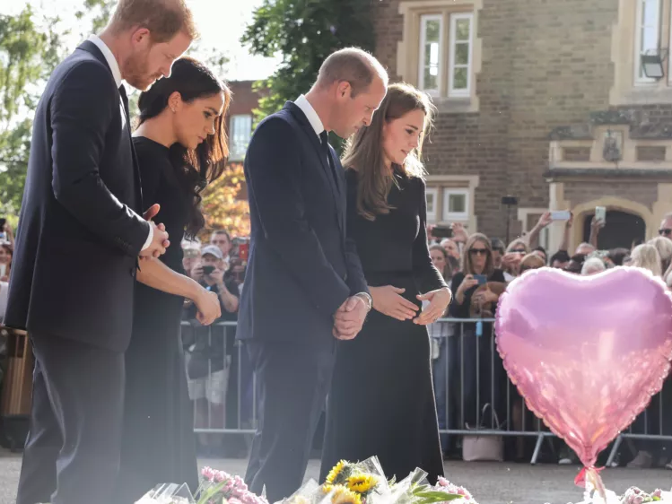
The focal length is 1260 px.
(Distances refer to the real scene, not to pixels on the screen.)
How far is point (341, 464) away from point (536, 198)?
19.5 meters

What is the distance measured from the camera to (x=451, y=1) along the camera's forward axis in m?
23.6

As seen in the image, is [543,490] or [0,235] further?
[0,235]

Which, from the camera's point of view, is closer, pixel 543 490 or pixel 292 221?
pixel 292 221

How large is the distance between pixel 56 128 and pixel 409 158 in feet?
6.73

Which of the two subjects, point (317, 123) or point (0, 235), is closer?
point (317, 123)

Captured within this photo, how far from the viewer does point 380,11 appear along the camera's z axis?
78.5 feet

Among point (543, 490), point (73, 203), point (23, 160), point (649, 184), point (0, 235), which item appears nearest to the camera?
point (73, 203)

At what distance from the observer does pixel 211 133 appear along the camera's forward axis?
4.32 metres

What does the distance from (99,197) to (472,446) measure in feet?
23.8

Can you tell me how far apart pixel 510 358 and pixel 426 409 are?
452 millimetres

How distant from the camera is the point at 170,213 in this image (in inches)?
167

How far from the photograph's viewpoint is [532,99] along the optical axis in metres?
22.8

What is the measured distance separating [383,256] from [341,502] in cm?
214

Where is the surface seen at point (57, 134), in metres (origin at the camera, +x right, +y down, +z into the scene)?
(-0.76, -0.32, 3.44)

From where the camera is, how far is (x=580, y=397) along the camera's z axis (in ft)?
16.2

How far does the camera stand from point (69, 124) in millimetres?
3435

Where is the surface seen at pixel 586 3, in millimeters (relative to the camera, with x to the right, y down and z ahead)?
(4503, -4480, 22513)

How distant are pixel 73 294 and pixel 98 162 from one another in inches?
14.6

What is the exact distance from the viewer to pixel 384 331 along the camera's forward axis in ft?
16.5

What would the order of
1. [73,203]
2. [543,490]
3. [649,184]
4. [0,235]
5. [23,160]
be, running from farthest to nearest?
[23,160], [649,184], [0,235], [543,490], [73,203]

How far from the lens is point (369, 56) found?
4651 mm

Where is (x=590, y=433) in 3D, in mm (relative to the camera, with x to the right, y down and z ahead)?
(995, 709, 4885)
